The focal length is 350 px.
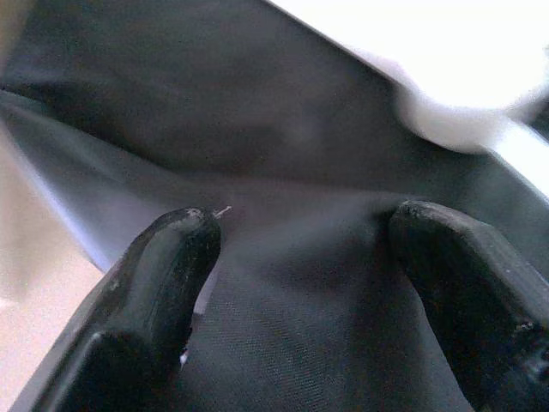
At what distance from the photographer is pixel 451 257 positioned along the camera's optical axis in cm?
7.3

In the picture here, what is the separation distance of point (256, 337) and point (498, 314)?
0.055 metres

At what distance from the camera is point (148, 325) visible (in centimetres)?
6.0

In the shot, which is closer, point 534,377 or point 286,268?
point 534,377

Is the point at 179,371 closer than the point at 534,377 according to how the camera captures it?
No

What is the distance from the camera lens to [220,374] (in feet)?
0.271

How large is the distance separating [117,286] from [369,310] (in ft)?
0.209

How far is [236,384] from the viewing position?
0.272 feet

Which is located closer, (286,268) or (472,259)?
(472,259)

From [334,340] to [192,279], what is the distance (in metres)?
0.042

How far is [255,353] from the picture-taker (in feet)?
0.285

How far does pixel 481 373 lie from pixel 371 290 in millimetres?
35

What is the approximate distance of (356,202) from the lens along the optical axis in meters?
0.106

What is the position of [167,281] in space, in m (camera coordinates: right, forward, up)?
(-0.021, 0.068, -0.015)

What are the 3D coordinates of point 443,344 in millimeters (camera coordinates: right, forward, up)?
(36, 75, -30)

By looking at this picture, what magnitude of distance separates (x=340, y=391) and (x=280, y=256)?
0.039 metres

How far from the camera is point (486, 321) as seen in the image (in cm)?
6.3

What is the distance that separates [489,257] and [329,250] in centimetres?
4.3

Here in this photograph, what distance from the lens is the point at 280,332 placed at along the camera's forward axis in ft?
0.300

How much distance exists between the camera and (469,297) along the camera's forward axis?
67 millimetres

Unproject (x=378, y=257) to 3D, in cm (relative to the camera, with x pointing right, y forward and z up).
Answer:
(2.8, 9.7, -1.5)
